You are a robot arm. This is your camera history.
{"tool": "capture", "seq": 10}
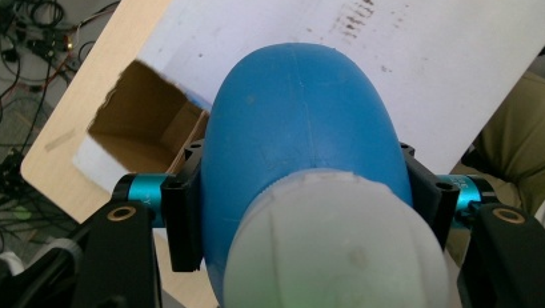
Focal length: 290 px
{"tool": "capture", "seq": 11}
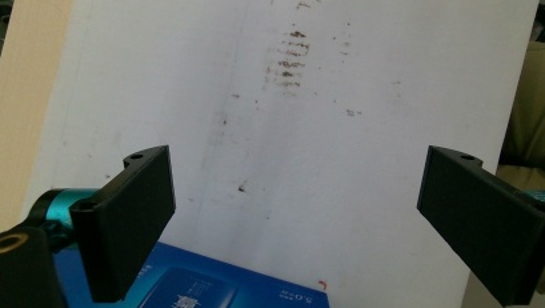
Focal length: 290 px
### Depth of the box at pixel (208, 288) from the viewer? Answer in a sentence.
Relative to the camera, the box at pixel (208, 288) sits at a depth of 25.4 cm.

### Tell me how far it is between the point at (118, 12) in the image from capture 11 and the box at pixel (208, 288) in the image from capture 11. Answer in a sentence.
A straight line from the point at (118, 12) in the image from capture 11 to the box at pixel (208, 288) in the image from capture 11 would be 31.5 cm long.

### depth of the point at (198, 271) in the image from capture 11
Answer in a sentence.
The picture puts the point at (198, 271) in the image from capture 11 at a depth of 28.1 cm.

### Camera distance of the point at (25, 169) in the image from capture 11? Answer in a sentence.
The distance from the camera to the point at (25, 169) in the image from capture 11 is 33.2 cm.

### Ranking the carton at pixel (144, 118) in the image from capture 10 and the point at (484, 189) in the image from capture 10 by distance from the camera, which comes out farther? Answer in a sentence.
From the camera's viewpoint, the farther of the carton at pixel (144, 118) in the image from capture 10 and the point at (484, 189) in the image from capture 10 is the carton at pixel (144, 118) in the image from capture 10.

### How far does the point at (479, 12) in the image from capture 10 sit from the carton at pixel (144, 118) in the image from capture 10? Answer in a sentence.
The point at (479, 12) in the image from capture 10 lies at a distance from the carton at pixel (144, 118) in the image from capture 10 of about 48.5 cm.

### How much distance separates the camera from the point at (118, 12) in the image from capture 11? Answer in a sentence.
Relative to the camera, the point at (118, 12) in the image from capture 11 sits at a depth of 32.6 cm.

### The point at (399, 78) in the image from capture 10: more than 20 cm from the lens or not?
Yes.

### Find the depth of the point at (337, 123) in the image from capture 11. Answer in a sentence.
The depth of the point at (337, 123) in the image from capture 11 is 31.1 cm.

